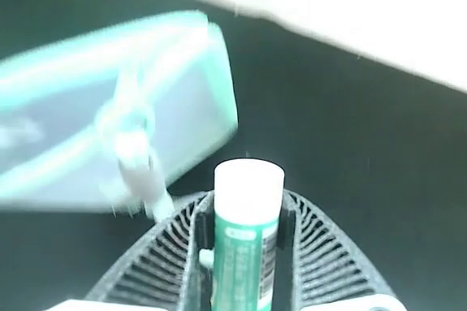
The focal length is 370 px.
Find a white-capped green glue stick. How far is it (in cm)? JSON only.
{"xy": [248, 184], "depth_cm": 11.9}
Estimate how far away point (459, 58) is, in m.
0.43
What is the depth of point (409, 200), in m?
0.35
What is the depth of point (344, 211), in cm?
34.6
